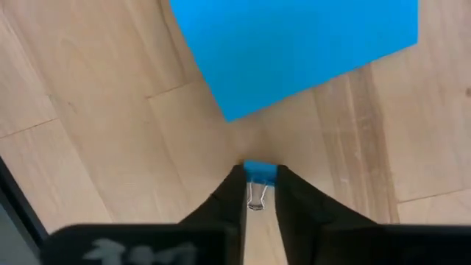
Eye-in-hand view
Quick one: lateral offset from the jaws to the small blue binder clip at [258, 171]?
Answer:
left 0.1 centimeters
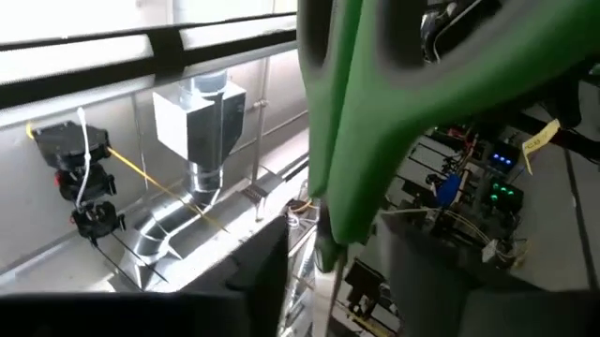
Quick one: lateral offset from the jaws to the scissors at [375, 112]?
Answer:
right 0.5 centimeters
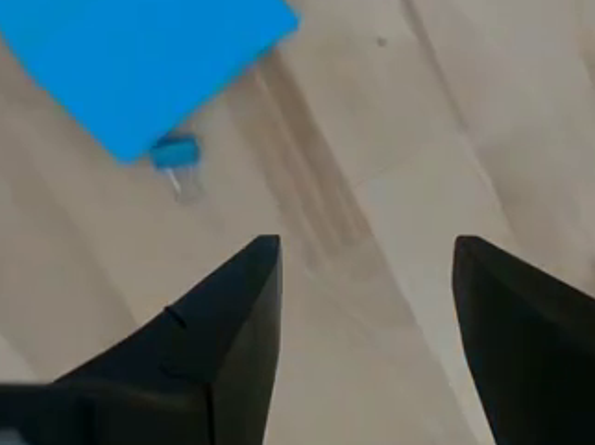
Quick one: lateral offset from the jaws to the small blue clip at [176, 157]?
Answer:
left 5.7 centimeters
